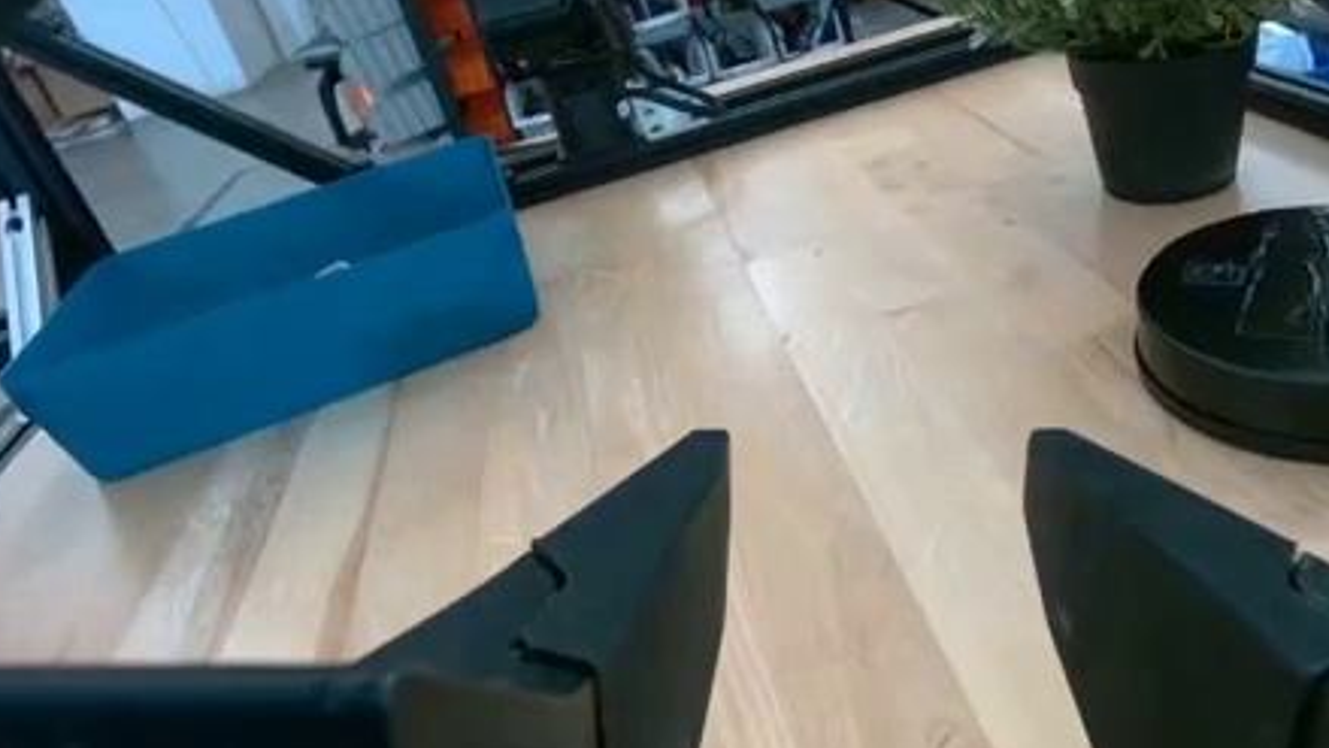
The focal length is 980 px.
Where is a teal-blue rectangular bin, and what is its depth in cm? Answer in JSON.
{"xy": [240, 322], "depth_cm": 46.4}
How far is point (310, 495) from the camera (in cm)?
42.8
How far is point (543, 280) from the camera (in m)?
0.581
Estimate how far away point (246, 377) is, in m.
0.477
